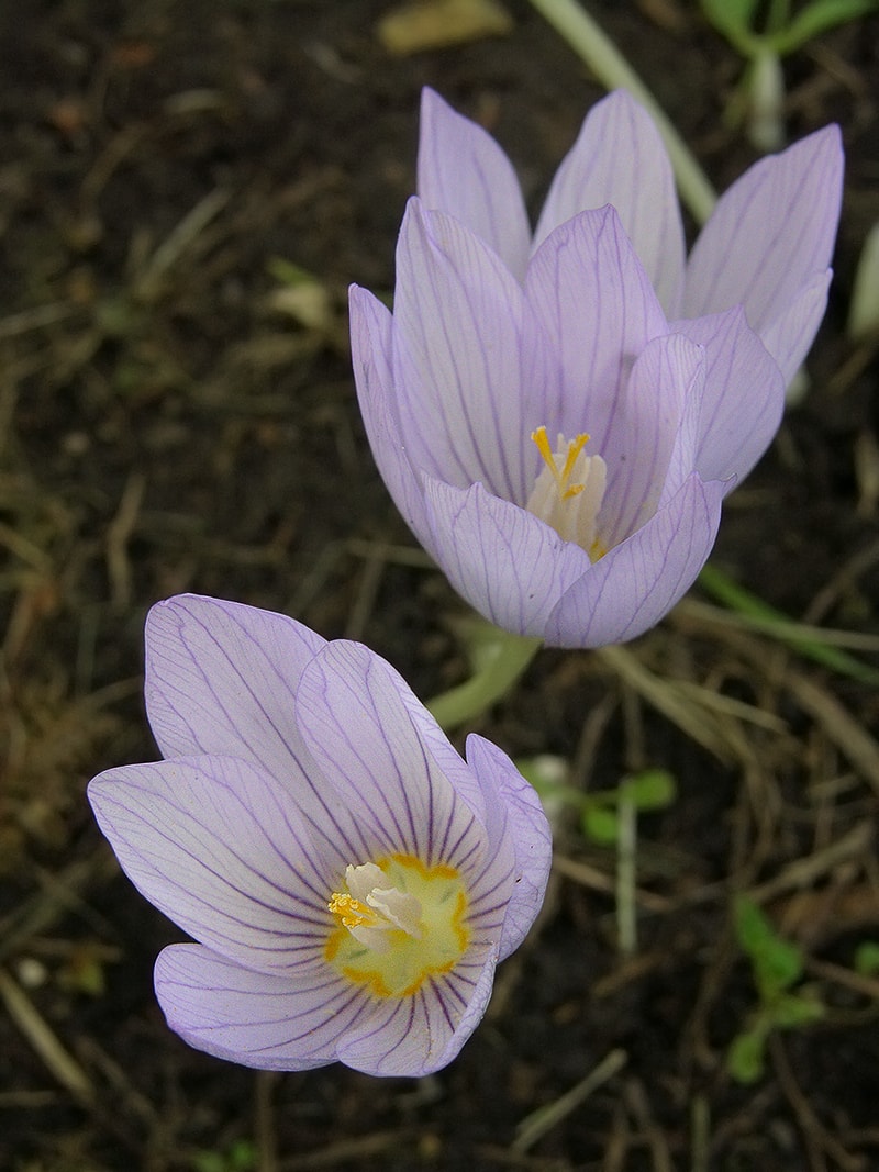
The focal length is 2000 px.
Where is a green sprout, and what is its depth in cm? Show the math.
Location: (771, 992)
Opposite edges: (755, 1081), (761, 912)
Size in pixels = √((761 − 755)² + (1081 − 912)²) = 169 px
Physical size ≈ 1.9 cm
Depth = focal length × physical size / size in pixels = 2000 × 1.9 / 169 = 22.5 cm
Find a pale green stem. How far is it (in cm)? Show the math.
Location: (486, 680)
Opposite edges: (438, 723), (541, 639)
Size in pixels = √((541 − 438)² + (723 − 639)²) = 133 px
Physical size ≈ 1.4 cm
Depth = focal length × physical size / size in pixels = 2000 × 1.4 / 133 = 21.1 cm
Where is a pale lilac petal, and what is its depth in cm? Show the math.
Location: (462, 356)
Opposite edges: (436, 213), (492, 490)
Size in pixels = √((492 − 436)² + (490 − 213)²) = 283 px
Physical size ≈ 2.7 cm
Depth = focal length × physical size / size in pixels = 2000 × 2.7 / 283 = 19.1 cm
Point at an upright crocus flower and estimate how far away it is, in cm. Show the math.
Location: (585, 369)
Opposite edges: (477, 609), (660, 144)
Size in pixels = √((660 − 477)² + (609 − 144)²) = 500 px
Physical size ≈ 4.8 cm
Depth = focal length × physical size / size in pixels = 2000 × 4.8 / 500 = 19.2 cm
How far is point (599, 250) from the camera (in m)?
0.183
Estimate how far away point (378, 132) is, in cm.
28.4
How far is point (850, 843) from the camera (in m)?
0.241
